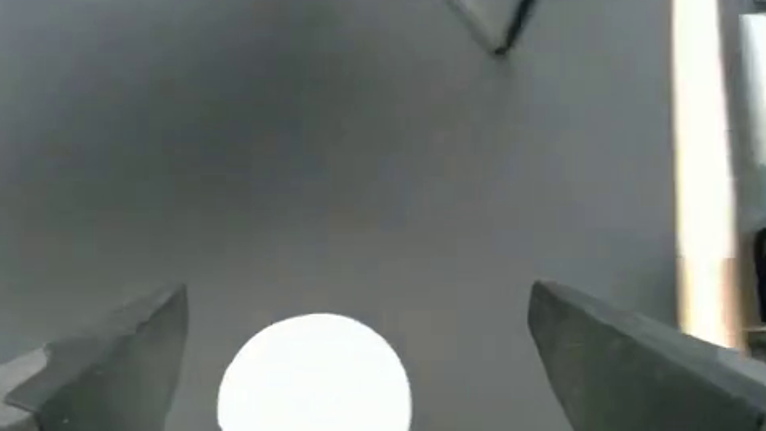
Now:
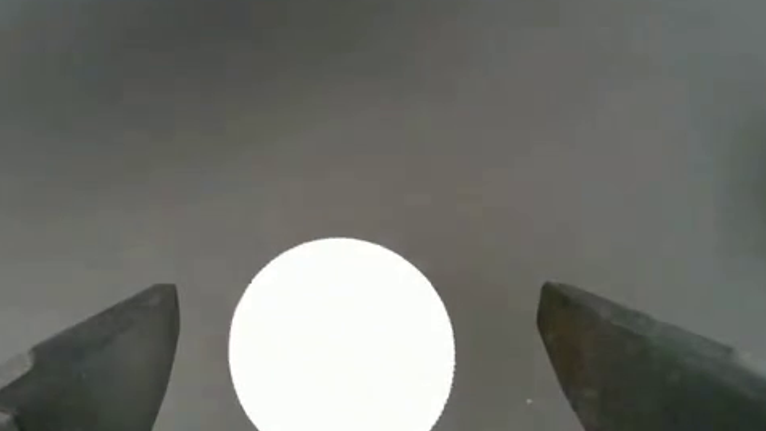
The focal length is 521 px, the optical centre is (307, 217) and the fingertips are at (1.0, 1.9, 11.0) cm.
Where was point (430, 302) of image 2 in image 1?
[392, 362]
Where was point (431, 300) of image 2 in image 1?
[393, 361]
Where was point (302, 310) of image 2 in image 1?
[286, 368]
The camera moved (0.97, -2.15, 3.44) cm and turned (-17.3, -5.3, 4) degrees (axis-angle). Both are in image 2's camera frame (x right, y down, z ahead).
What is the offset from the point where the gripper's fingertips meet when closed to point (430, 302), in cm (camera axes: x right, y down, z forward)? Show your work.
Same point in image 1: (392, 362)
Lens distortion: small
Without the rotation = (392, 362) rotated by (17.3, 5.3, -4) degrees = (443, 195)
Shift in y = 195 − 302 = -107 px
Pixels from centre = 195 − 217 = -22 px
Depth = (focal length × move down − pixels from centre × move ahead) ÷ shift = (521 × (-2.15) − (-22) × 3.44) ÷ (-107) = (-1120.15 − (-75.68)) ÷ (-107) = -1044.47 ÷ (-107) = 9.8 cm
Right of the camera = (x − centre x) × depth ÷ focal length = (430 − 307) × 9.8 ÷ 521 = 2.3 cm
Down from the camera = (y − centre y) × depth ÷ focal length = (302 − 217) × 9.8 ÷ 521 = 1.6 cm
From the fingertips = (right, down, depth) − fingertips = (2.3, 1.6, 9.8) − (1.0, 1.9, 11.0) = (1.3, -0.3, -1.2) cm
Is that point where the fingertips would close? yes
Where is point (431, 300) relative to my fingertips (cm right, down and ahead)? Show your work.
Same point in image 1: (393, 361)
Lens distortion: small
Without the rotation = (393, 361) rotated by (17.3, 5.3, -4) degrees = (444, 194)
Shift in y = 194 − 300 = -106 px
Pixels from centre = 194 − 217 = -23 px
Depth = (focal length × move down − pixels from centre × move ahead) ÷ shift = (521 × (-2.15) − (-23) × 3.44) ÷ (-106) = (-1120.15 − (-79.12)) ÷ (-106) = -1041.03 ÷ (-106) = 9.8 cm
Right of the camera = (x − centre x) × depth ÷ focal length = (431 − 307) × 9.8 ÷ 521 = 2.3 cm
Down from the camera = (y − centre y) × depth ÷ focal length = (300 − 217) × 9.8 ÷ 521 = 1.6 cm
From the fingertips = (right, down, depth) − fingertips = (2.3, 1.6, 9.8) − (1.0, 1.9, 11.0) = (1.3, -0.3, -1.2) cm
Is that point where the fingertips would close? yes
